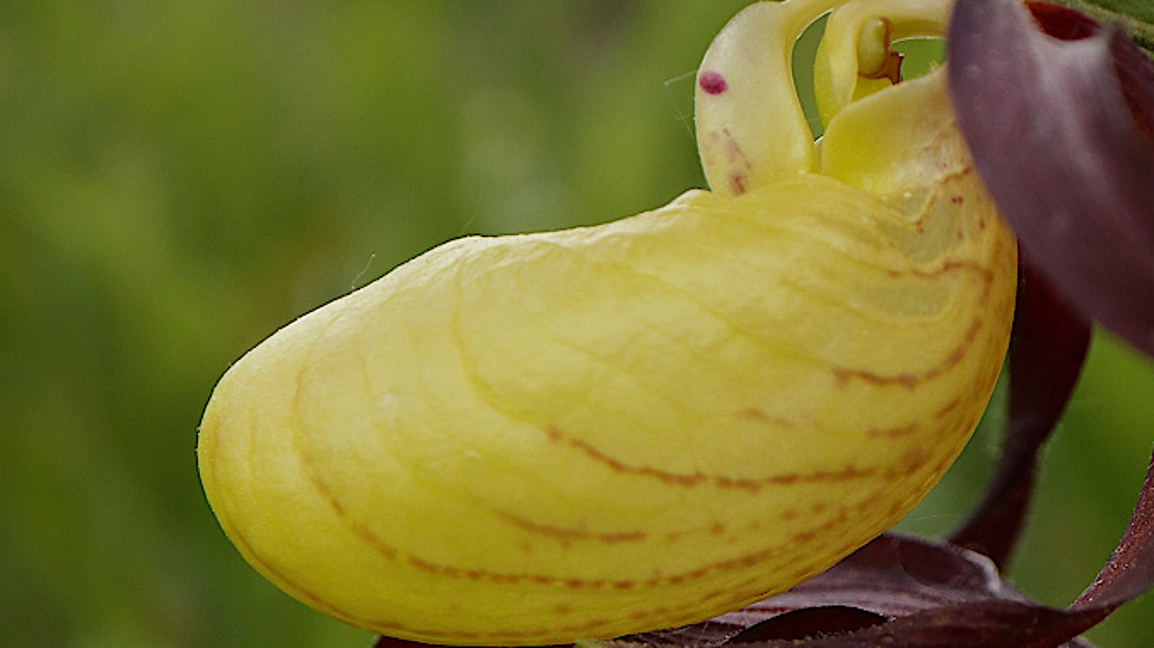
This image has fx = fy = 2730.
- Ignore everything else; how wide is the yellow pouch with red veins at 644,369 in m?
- 0.017 meters.
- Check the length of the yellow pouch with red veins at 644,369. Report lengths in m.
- 0.034 meters.
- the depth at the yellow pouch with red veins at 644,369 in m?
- 0.114 meters.
